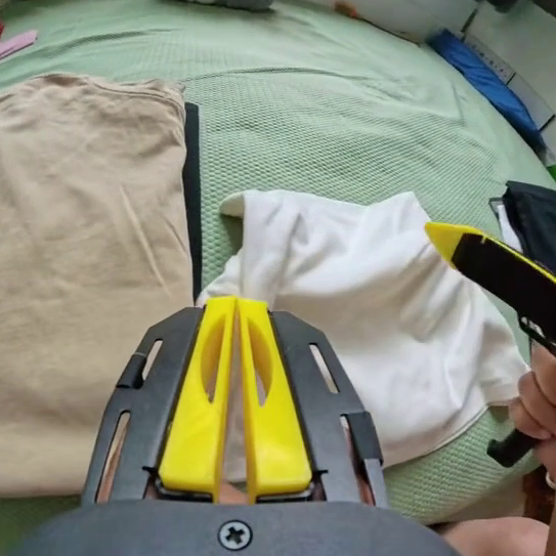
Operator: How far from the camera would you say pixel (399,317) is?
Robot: 0.352 m
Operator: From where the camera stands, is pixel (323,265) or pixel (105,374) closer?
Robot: pixel (105,374)
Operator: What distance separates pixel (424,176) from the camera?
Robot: 0.518 m
